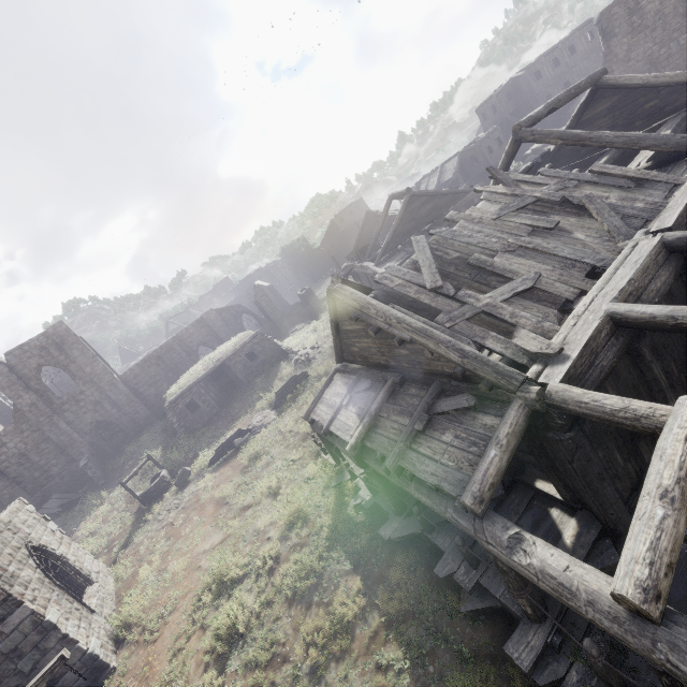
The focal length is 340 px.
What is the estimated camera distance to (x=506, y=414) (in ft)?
20.4

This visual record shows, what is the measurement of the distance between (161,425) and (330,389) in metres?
20.7

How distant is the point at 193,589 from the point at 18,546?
6182 millimetres

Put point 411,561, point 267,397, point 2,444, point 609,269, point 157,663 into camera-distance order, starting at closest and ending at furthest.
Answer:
point 609,269 < point 411,561 < point 157,663 < point 267,397 < point 2,444

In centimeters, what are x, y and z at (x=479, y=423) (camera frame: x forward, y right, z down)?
(673, 266, 157)

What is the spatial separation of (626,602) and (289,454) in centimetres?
1474

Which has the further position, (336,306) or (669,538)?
(336,306)

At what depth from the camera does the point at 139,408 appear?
2933 centimetres

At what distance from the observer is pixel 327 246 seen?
75.1 meters

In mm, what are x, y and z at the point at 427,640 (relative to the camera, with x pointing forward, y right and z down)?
(7281, 1786, 6291)

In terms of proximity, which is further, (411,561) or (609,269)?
(411,561)

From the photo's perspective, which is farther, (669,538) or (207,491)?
(207,491)

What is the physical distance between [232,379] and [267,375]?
303 cm

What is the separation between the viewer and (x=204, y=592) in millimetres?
11984

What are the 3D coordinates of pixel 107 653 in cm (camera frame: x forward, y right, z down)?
(1125, -772, 1014)

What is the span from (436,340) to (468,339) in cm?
69

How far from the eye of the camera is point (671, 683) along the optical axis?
3.66m

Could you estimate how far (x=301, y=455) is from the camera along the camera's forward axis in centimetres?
1638

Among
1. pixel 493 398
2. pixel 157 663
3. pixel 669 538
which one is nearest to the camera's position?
pixel 669 538

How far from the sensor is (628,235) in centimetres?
786

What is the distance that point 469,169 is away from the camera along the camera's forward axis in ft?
125

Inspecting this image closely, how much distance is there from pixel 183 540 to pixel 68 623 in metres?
4.85

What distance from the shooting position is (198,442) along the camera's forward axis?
2247cm
